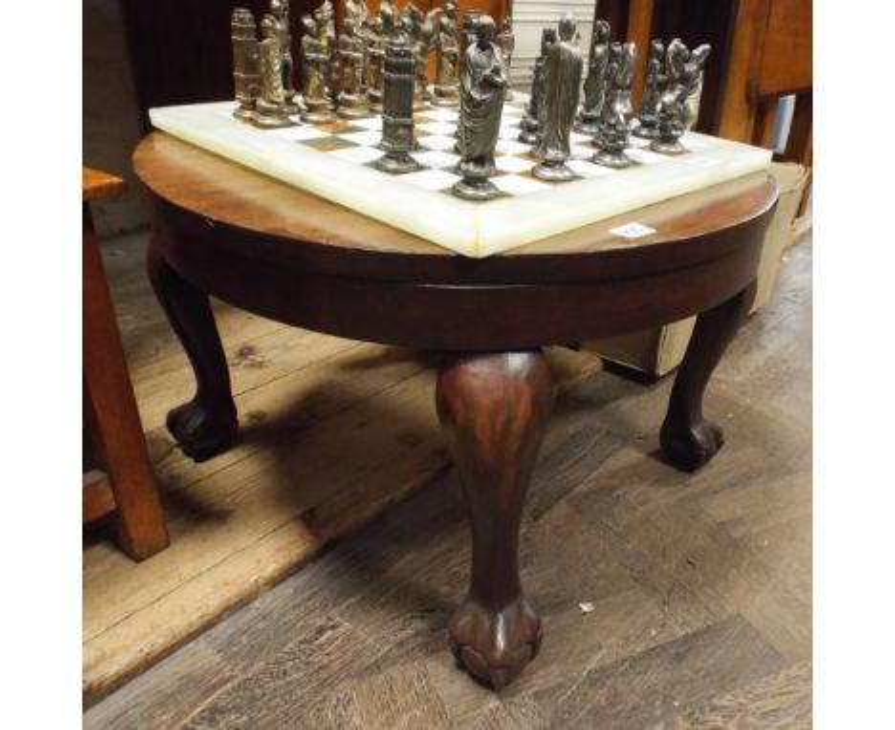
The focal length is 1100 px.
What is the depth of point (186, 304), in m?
1.143
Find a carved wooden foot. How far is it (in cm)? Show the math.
Pixel: (494, 499)
Edges: (494, 354), (494, 687)
Apparent span = 687 - 354 = 333 px
Real span ~ 27.0 cm
Depth = focal length * real span / apparent span = 1100 * 27.0 / 333 = 89.2 cm
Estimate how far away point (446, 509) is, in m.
1.247
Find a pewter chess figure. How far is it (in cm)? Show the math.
Pixel: (480, 113)
Edges: (475, 199), (486, 16)
Apparent span = sqrt((486 - 475)**2 + (199 - 16)**2) = 183 px
Real span ~ 14.5 cm
Depth = focal length * real span / apparent span = 1100 * 14.5 / 183 = 87.2 cm
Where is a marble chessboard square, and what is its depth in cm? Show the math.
Pixel: (436, 174)
Edges: (150, 117), (769, 163)
Apparent span = sqrt((769 - 150)**2 + (163 - 117)**2) = 621 px
Real span ~ 53.4 cm
Depth = focal length * real span / apparent span = 1100 * 53.4 / 621 = 94.6 cm
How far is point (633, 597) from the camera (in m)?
1.117
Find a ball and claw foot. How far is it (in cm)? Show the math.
Pixel: (496, 641)
Edges: (452, 644), (540, 635)
Apparent span = sqrt((540 - 452)**2 + (644 - 635)**2) = 88 px
Real span ~ 7.9 cm
Depth = focal length * real span / apparent span = 1100 * 7.9 / 88 = 98.8 cm
